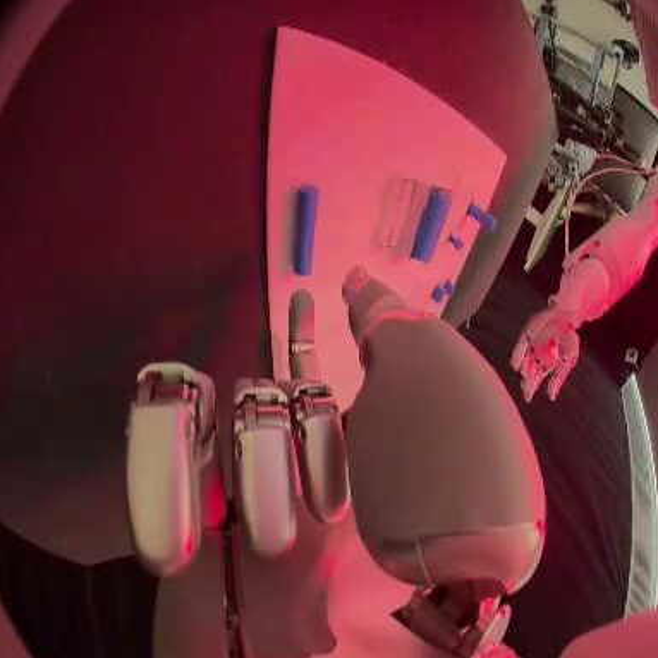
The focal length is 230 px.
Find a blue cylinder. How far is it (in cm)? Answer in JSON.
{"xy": [437, 207], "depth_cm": 19.5}
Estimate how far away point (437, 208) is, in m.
0.196
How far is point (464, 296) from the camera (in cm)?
54.9
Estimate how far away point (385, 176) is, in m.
0.171
